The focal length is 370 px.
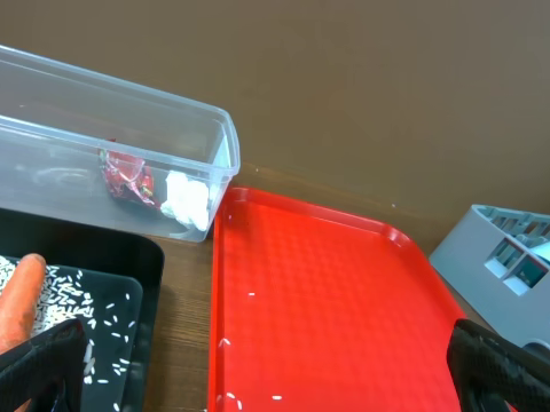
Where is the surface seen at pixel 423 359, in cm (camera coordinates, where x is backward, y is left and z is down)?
(-36.3, -14.5, 15.1)

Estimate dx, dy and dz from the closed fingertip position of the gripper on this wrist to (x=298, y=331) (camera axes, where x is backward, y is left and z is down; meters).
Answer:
(-0.244, -0.023, 0.081)

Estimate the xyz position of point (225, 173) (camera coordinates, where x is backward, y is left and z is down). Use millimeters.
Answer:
(-343, 46, -30)

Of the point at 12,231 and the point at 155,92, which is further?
the point at 155,92

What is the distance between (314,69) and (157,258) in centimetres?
38.9

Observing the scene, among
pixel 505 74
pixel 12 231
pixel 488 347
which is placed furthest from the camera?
pixel 505 74

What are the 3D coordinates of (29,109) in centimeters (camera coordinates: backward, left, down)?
(-43.8, 29.4, -11.6)

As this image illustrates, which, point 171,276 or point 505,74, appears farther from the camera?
point 505,74

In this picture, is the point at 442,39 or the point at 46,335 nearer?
the point at 46,335

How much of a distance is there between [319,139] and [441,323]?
0.334 metres

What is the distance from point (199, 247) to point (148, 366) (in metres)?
0.166

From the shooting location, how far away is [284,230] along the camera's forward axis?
47.9 cm

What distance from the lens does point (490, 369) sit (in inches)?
3.06

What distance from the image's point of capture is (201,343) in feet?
0.971

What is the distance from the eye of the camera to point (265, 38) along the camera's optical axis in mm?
534

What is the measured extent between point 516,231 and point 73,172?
63.4cm

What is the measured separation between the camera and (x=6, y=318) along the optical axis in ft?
0.729

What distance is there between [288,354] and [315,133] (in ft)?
1.287

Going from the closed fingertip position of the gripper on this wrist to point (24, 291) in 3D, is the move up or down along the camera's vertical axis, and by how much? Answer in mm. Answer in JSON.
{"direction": "down", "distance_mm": 24}

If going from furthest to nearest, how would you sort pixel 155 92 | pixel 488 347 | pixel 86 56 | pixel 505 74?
pixel 505 74 > pixel 86 56 > pixel 155 92 > pixel 488 347

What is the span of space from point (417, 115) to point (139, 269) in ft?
1.650

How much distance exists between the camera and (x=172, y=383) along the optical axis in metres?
0.260

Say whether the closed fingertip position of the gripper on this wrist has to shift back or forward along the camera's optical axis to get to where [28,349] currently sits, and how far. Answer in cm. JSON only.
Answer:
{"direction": "back", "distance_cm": 2.1}

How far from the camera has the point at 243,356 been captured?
0.969ft

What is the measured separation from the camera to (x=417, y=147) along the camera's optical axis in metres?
0.643

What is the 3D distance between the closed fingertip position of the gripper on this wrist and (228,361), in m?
0.213

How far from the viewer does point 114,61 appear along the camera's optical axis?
529mm
